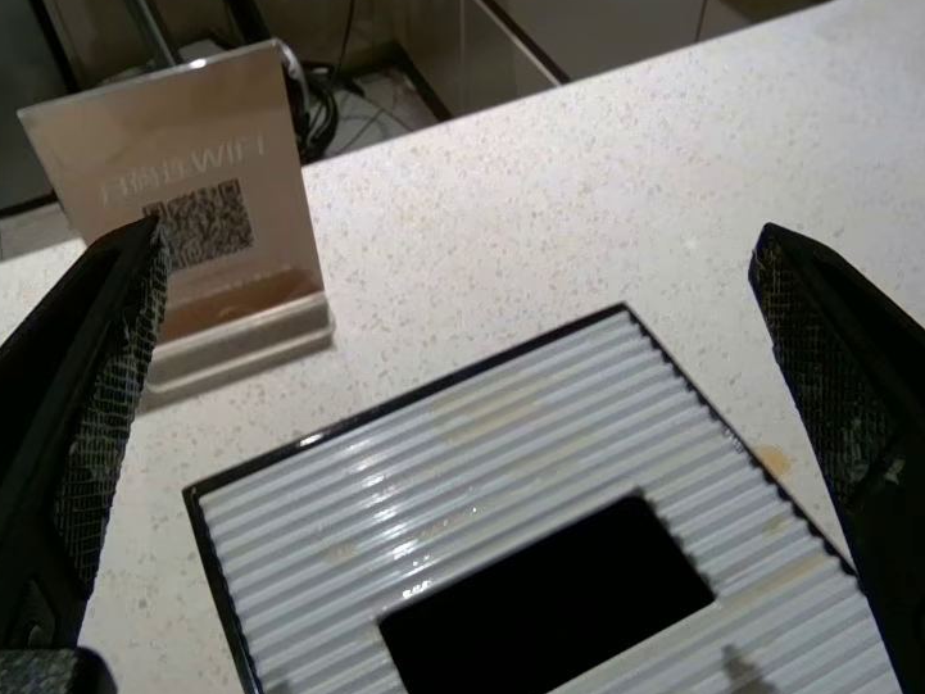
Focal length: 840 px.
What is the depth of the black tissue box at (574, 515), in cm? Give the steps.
Real size: about 14.6 cm
Opposite edges: (190, 517), (801, 514)
Apparent size = sqrt((801 - 190)^2 + (517 - 514)^2) = 611 px
Distance = focal length * real size / apparent size = 840 * 14.6 / 611 = 20.1 cm
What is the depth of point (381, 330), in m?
0.429
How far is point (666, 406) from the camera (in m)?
0.215
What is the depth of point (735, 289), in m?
0.432
